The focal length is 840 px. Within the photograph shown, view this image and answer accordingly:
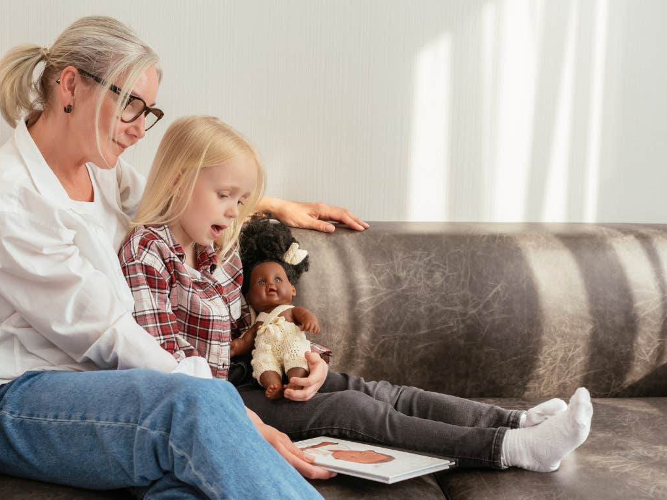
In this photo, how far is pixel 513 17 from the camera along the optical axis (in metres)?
2.18

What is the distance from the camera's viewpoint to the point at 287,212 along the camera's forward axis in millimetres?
1975

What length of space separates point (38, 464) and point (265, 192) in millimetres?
927

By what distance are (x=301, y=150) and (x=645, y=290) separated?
90 cm

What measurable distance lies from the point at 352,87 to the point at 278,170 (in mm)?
283

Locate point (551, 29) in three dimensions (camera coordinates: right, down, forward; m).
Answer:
(0.57, -0.58, 2.21)

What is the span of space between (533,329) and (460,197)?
0.45 meters

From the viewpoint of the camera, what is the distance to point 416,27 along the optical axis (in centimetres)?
214

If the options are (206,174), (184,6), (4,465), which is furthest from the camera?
(184,6)

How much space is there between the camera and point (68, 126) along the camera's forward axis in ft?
4.95

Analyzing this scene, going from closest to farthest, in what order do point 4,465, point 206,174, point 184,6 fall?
point 4,465 → point 206,174 → point 184,6

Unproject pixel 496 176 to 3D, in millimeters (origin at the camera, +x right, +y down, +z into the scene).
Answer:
(435, -197, 2259)

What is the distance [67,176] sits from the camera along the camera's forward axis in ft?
5.19

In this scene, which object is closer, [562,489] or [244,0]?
[562,489]

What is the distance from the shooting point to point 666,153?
232 centimetres

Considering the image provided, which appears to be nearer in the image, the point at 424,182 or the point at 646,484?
the point at 646,484

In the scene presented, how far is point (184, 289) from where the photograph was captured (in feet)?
5.40

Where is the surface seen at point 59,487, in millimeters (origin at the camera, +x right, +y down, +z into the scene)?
(-421, 365, 1269)

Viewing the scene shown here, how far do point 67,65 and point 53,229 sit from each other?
0.99ft

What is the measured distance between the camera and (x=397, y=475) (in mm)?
1368

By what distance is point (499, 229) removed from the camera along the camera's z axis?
6.75 ft

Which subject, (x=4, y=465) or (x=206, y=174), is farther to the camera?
(x=206, y=174)

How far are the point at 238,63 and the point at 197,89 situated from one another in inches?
4.7
